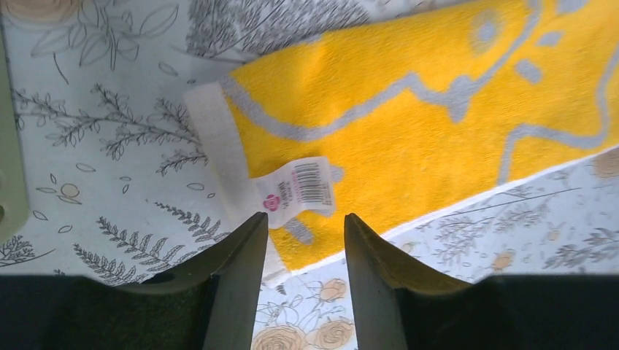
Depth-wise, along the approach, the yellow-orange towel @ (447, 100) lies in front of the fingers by 68 millimeters.
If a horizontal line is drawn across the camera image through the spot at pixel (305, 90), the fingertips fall below it.
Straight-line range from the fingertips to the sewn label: 28 millimeters.
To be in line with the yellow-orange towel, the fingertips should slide 81 millimeters to the right.
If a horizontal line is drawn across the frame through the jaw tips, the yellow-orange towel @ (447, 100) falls above it.
